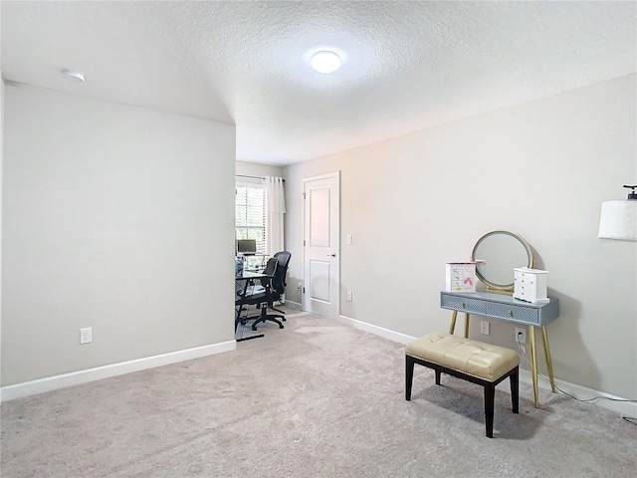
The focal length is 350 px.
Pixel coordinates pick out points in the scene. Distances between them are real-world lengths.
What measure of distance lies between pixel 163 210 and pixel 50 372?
5.15 feet

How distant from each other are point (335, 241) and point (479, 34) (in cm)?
322

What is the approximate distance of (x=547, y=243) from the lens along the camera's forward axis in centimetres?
282

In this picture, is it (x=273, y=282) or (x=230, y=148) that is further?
(x=273, y=282)

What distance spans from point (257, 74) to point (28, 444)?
270cm

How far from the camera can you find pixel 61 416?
7.70ft

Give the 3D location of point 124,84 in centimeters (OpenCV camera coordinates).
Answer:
(-146, -116, 262)

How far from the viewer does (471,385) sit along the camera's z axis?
2.85 m

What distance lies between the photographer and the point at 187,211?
3422 mm

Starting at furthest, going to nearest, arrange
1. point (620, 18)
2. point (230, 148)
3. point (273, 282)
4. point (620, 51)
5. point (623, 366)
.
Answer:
point (273, 282), point (230, 148), point (623, 366), point (620, 51), point (620, 18)

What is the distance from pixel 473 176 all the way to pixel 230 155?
2447 mm

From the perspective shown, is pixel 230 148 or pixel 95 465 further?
pixel 230 148

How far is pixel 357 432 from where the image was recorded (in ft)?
7.12

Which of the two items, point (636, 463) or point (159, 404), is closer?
point (636, 463)

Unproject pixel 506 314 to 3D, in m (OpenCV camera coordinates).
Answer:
(1.43, 0.57, 2.66)

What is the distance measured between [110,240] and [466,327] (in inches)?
126

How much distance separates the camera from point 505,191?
3078mm

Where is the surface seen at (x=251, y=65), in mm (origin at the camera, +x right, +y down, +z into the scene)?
(-442, -1143, 2297)

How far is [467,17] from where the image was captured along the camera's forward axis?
178cm

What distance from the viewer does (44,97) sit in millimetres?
2705

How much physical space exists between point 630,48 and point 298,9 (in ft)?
6.47

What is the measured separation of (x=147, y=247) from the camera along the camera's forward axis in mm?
3199

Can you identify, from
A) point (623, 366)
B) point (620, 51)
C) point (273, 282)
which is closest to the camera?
point (620, 51)
